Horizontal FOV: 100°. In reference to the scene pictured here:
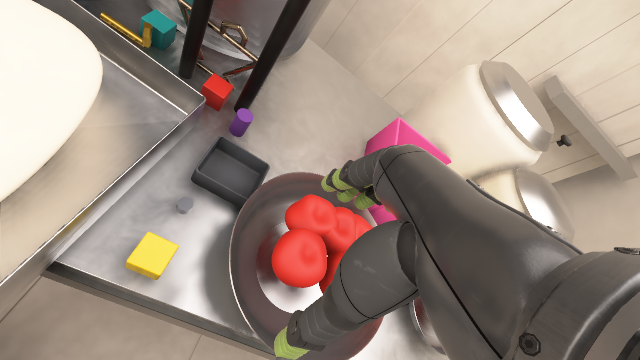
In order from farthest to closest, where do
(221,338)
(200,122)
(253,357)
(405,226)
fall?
1. (253,357)
2. (200,122)
3. (221,338)
4. (405,226)

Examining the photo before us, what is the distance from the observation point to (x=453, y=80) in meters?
0.858

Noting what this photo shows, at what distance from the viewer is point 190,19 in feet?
1.642

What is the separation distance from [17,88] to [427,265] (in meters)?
0.501

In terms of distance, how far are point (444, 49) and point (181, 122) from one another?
150.7 cm

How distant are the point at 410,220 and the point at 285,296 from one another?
484 mm

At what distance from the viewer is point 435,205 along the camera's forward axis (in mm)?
90

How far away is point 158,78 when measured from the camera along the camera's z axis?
525mm

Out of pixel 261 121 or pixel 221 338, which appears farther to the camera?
pixel 261 121

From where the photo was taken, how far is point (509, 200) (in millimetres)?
733

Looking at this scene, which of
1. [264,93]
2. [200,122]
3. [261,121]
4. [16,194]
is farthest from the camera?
[264,93]

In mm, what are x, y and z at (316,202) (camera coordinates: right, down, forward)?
(-6, 40, 481)

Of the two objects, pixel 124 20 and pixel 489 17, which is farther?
pixel 489 17

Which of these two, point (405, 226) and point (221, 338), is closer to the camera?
point (405, 226)

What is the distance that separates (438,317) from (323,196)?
542 mm

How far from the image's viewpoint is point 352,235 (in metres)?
0.492

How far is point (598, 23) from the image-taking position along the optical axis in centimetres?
124.0

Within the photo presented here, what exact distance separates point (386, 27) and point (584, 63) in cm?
101.3

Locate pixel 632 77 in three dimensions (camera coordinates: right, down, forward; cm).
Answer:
(157.6, -51.7, 136.4)

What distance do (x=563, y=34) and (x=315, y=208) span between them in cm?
162.7

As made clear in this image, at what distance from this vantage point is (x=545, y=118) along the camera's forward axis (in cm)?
82.6

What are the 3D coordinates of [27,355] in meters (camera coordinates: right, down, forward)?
(-0.934, 0.561, 0.864)

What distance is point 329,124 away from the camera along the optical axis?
821mm
